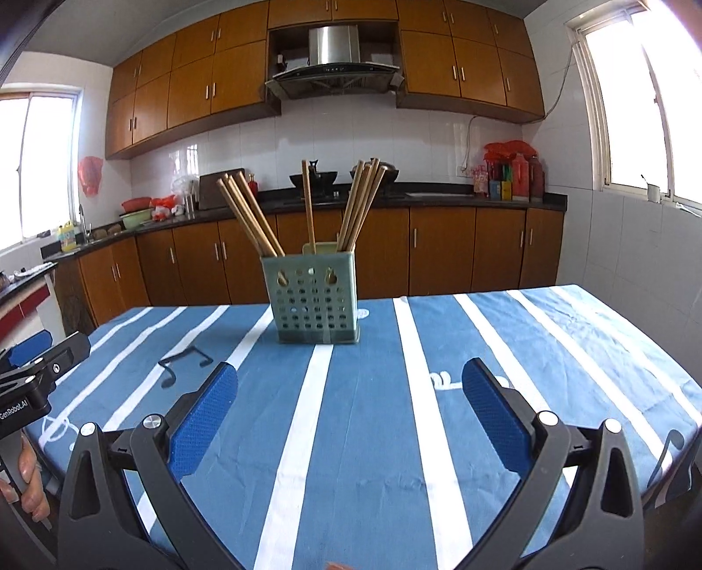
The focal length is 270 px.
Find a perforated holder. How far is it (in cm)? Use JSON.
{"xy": [313, 297], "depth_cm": 38.5}
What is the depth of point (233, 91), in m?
1.345
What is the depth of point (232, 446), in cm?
22.4
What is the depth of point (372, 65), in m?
1.236
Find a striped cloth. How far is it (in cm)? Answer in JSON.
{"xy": [354, 456], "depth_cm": 21.7}
